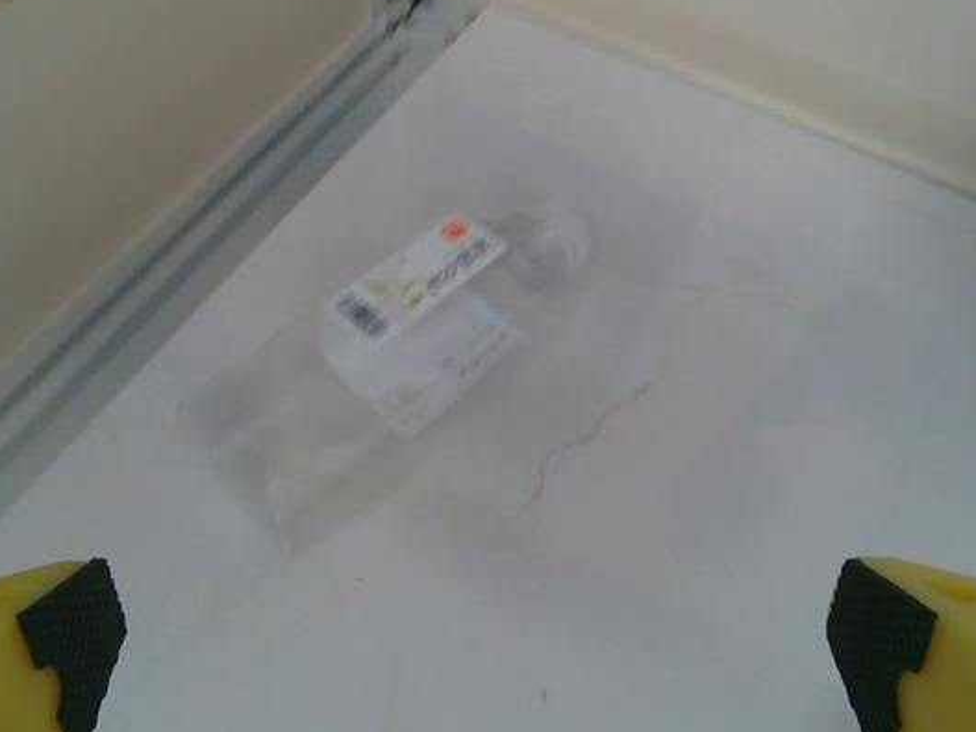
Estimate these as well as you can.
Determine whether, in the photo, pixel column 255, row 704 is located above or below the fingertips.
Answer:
below
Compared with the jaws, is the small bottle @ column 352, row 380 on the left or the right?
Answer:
left
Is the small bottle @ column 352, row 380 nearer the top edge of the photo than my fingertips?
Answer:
yes
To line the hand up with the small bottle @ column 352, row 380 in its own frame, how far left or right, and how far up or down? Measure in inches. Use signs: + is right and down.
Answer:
-2.0, 3.8
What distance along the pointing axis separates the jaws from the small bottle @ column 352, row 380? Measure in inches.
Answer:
8.7
